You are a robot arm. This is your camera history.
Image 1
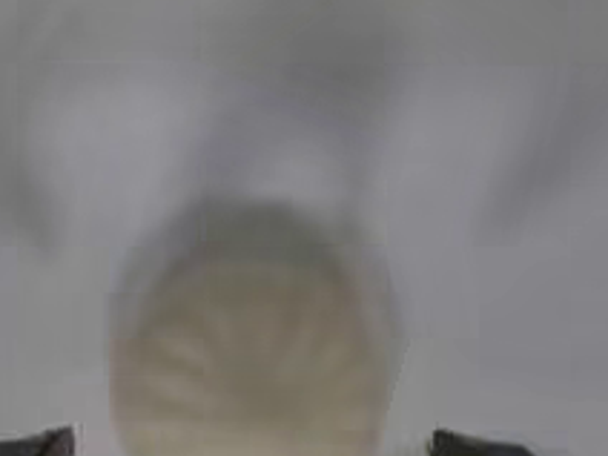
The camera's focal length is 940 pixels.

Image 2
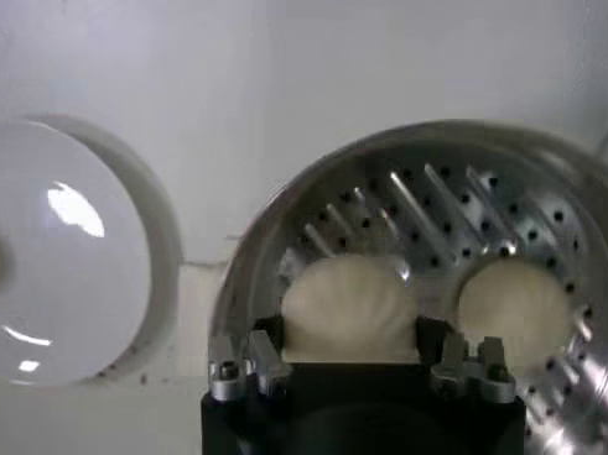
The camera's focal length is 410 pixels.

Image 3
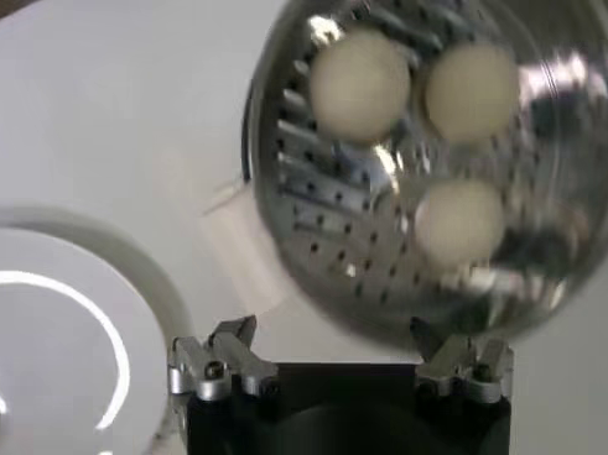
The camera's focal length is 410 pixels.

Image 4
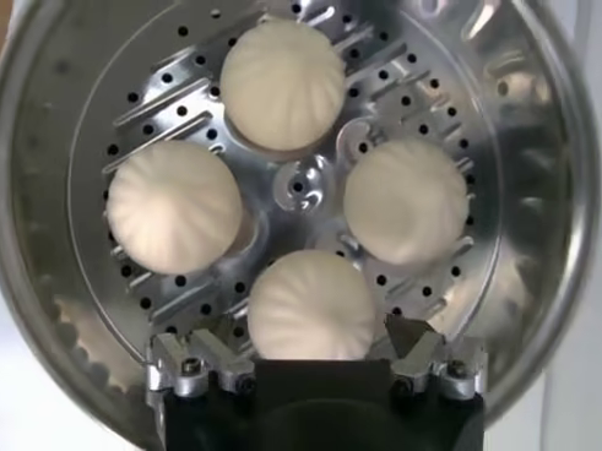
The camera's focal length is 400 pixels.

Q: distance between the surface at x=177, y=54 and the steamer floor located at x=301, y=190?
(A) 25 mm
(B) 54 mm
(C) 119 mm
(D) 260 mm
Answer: (C) 119 mm
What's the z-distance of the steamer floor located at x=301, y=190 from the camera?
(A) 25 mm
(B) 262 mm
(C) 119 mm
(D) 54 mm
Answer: (B) 262 mm
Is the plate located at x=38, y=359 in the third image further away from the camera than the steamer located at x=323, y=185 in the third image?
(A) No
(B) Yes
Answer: (B) Yes
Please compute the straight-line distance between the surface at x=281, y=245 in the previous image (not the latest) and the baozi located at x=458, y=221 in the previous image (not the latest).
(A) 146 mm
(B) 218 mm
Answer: (A) 146 mm
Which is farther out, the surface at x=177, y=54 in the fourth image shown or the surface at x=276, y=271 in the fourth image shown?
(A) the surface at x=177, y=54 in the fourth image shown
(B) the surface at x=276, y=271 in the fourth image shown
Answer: (A) the surface at x=177, y=54 in the fourth image shown
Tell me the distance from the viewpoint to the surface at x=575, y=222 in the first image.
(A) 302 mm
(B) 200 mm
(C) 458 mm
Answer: (A) 302 mm
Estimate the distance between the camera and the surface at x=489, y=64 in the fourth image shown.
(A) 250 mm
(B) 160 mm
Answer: (A) 250 mm
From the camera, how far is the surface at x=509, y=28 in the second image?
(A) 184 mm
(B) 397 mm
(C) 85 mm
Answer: (B) 397 mm
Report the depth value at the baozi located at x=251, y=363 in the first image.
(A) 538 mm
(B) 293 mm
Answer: (B) 293 mm
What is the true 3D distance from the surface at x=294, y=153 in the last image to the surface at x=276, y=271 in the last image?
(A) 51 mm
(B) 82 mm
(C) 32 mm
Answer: (B) 82 mm
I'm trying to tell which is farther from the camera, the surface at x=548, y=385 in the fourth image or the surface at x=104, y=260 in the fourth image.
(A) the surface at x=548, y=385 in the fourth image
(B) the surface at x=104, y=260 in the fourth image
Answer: (A) the surface at x=548, y=385 in the fourth image
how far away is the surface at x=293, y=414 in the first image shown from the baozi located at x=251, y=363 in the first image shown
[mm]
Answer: 21 mm
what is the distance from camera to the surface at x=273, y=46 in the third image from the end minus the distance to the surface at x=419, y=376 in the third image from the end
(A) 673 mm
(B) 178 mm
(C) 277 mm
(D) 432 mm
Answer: (C) 277 mm
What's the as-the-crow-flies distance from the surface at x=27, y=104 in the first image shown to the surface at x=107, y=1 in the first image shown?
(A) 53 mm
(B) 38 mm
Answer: (B) 38 mm
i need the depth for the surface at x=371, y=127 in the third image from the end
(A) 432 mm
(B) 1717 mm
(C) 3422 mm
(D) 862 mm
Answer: (A) 432 mm
